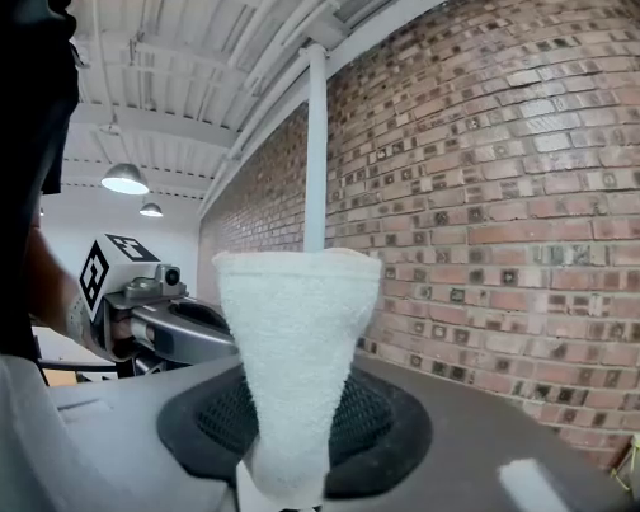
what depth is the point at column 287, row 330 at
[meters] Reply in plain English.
The estimated depth of the point at column 287, row 330 from the camera is 0.064 m.
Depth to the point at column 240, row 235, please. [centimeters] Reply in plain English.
Relative to the camera, the point at column 240, row 235 sits at a depth of 196.3 cm.
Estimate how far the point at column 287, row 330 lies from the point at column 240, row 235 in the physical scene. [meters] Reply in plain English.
In the real scene, the point at column 240, row 235 and the point at column 287, row 330 are separated by 2.096 m, point to point.
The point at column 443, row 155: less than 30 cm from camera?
No
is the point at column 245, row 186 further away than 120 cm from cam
Yes
